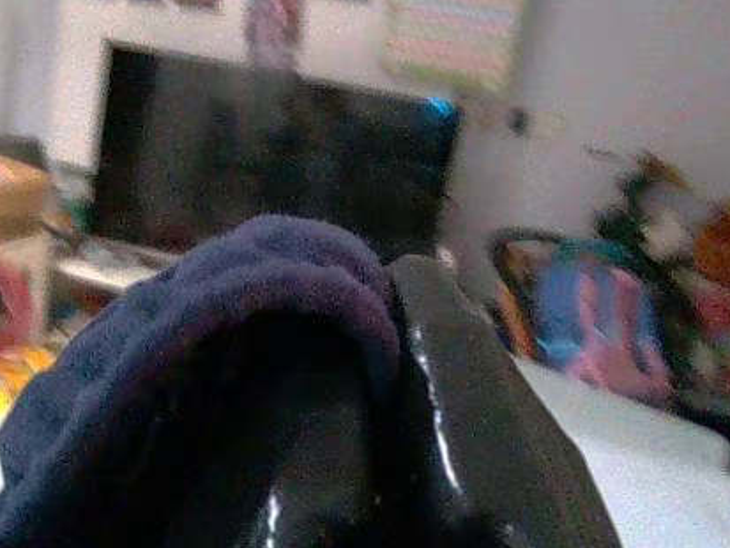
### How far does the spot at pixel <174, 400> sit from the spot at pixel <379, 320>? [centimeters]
Estimated: 2.2 centimetres.

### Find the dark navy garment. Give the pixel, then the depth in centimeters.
<136, 444>, 6.6 centimetres

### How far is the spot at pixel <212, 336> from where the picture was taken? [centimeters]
Its depth is about 6.9 centimetres.

